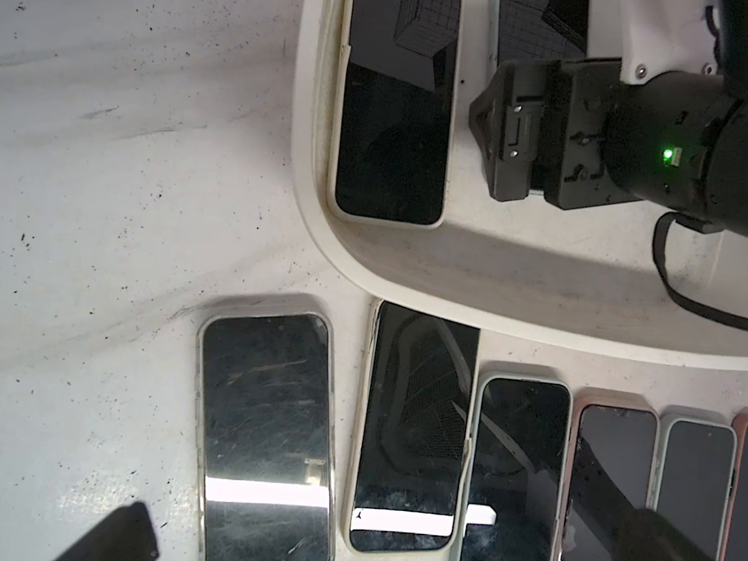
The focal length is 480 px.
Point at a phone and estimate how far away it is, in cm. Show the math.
Location: (417, 398)
Opposite edges: (360, 425), (465, 438)
Size in pixels = sqrt((465 - 360)^2 + (438 - 425)^2) = 106 px
Physical size: about 7.0 cm
Distance from the camera = focal length * physical size / size in pixels = 480 * 7.0 / 106 = 31.7 cm
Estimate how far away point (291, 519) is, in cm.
28.4
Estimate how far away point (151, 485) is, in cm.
26.6
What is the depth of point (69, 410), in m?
0.25
